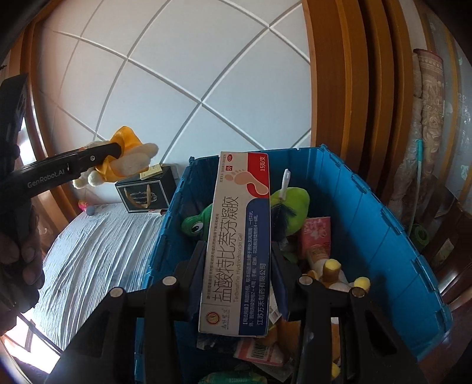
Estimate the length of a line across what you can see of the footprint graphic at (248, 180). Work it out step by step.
Real size ~ 3.0 cm
Edge pixels: (231, 172), (268, 189)
Size in the image = sqrt((268 - 231)**2 + (189 - 172)**2) = 41 px
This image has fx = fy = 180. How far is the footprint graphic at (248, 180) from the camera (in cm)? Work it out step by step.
Distance from the camera = focal length * real size / size in the image = 180 * 3.0 / 41 = 13.2 cm
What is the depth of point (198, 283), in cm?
8.8
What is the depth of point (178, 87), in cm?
60.9
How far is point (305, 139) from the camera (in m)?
0.72
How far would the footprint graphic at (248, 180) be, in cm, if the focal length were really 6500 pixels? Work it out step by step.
Distance from the camera = focal length * real size / size in the image = 6500 * 3.0 / 41 = 475.6 cm
